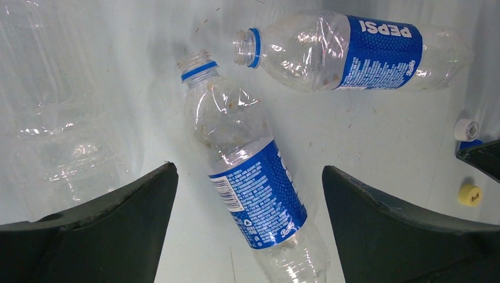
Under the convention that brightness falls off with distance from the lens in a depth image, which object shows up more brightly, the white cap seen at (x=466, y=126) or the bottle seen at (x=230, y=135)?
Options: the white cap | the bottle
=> the bottle
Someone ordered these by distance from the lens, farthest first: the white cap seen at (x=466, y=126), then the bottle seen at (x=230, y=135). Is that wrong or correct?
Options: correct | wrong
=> correct
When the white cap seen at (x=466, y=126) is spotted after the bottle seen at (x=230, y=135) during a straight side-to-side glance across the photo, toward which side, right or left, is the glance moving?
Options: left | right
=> right
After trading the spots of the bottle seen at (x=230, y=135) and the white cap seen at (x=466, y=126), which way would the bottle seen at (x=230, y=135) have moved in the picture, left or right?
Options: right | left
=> right
